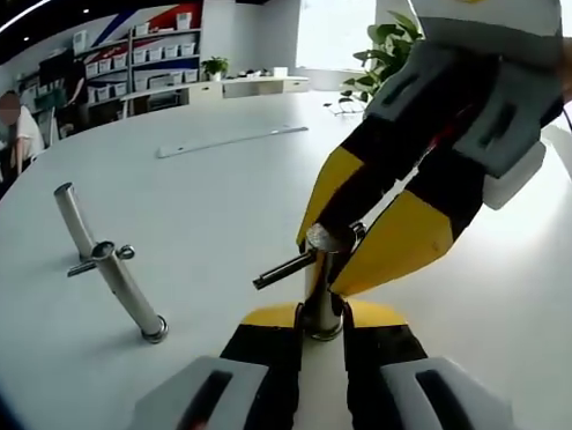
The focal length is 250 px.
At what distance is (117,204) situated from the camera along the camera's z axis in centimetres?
23.3

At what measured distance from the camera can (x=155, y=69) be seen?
3.803 metres

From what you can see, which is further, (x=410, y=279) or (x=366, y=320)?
(x=410, y=279)

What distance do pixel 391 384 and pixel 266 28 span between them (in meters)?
5.800

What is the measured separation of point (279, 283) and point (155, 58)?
5.400 m

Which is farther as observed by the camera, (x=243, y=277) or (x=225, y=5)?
(x=225, y=5)

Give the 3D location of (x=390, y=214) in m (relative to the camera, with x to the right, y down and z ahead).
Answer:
(0.036, 0.000, 0.079)

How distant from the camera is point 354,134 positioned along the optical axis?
10.4 cm

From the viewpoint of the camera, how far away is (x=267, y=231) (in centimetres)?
20.0

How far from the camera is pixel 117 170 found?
313 mm

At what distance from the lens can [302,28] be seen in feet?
11.028

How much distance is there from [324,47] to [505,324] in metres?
4.044

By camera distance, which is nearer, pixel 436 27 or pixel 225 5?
pixel 436 27

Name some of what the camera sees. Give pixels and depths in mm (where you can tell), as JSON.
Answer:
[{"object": "upright silver metal pin", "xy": [321, 309], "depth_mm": 111}, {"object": "thin cotter pin", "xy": [279, 268]}]

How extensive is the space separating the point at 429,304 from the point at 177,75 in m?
5.419

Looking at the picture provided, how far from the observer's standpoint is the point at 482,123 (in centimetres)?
6.5

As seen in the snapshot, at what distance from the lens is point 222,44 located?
4.231 meters

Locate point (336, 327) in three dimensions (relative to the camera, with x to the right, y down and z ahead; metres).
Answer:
(0.025, 0.060, 0.118)
